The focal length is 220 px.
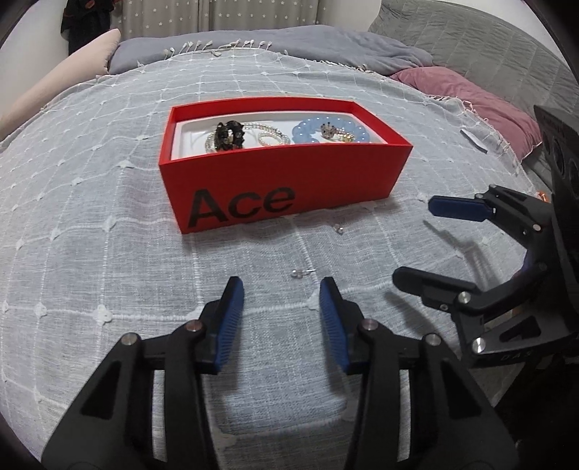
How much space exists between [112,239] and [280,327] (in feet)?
0.432

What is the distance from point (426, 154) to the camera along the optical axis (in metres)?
0.261

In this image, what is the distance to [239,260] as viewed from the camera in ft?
0.442

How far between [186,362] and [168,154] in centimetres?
11.1

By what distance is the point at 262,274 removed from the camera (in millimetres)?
131

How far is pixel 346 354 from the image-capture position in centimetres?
6.7

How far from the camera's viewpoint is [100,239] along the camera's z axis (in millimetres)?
127

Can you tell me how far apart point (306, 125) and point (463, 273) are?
18.5 cm

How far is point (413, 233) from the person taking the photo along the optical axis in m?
0.164

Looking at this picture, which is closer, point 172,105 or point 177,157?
point 177,157

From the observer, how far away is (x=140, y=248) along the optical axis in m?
0.129

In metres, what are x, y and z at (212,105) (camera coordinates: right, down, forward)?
(-0.057, -0.103, 0.161)

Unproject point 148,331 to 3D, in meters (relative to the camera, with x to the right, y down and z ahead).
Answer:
(-0.075, 0.059, 0.100)

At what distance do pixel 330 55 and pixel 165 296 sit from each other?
901 millimetres

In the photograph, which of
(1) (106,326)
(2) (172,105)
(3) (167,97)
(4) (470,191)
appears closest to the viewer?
(1) (106,326)

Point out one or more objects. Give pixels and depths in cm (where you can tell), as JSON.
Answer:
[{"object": "red box", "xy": [290, 188], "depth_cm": 14.1}, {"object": "blue bead bracelet", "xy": [308, 128]}, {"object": "grey checked bedspread", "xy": [91, 217], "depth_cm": 13.6}, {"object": "small white tag", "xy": [474, 140]}]

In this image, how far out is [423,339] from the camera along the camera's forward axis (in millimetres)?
64

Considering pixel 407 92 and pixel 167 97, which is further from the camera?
pixel 407 92
